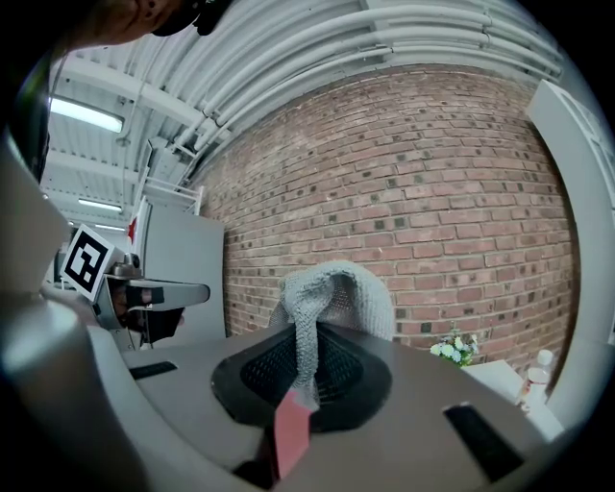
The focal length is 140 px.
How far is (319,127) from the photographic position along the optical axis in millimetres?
725

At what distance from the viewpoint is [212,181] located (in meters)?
1.290

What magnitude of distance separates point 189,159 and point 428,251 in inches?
95.12

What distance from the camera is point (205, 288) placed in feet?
0.572

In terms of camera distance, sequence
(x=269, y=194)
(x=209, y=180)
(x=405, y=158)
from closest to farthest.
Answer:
(x=405, y=158) < (x=269, y=194) < (x=209, y=180)

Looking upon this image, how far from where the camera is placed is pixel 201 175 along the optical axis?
5.003 ft

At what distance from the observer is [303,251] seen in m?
0.698

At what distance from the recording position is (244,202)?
95.7 centimetres

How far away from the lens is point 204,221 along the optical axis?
0.795 metres

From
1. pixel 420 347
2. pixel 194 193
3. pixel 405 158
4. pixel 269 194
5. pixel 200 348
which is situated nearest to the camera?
pixel 200 348

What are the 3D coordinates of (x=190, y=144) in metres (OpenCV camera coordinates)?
(-1.351, -1.210, 1.165)

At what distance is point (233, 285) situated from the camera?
0.935m

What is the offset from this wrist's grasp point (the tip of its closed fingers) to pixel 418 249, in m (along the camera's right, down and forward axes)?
(0.421, -0.055, 0.363)

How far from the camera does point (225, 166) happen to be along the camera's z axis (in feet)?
3.920

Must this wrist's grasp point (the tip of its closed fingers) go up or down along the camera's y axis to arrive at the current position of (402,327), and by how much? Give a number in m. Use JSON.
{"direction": "down", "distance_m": 0.247}

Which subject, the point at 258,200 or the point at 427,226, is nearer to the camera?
the point at 427,226

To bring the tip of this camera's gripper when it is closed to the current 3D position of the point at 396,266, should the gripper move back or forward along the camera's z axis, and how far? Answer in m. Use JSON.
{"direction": "forward", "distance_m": 0.397}

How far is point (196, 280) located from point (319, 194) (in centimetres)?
85.4

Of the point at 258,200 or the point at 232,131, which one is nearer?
the point at 258,200

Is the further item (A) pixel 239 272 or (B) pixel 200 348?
(A) pixel 239 272

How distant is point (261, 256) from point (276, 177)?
19.47 inches

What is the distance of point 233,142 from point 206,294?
5.620ft

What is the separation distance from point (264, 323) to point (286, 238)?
50.9 centimetres

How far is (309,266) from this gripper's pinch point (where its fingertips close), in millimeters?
569

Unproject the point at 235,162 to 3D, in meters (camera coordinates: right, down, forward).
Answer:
(-0.650, -0.781, 1.105)

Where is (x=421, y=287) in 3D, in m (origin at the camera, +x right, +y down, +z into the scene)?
(0.421, 0.141, 0.451)

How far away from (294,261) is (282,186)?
1.467 ft
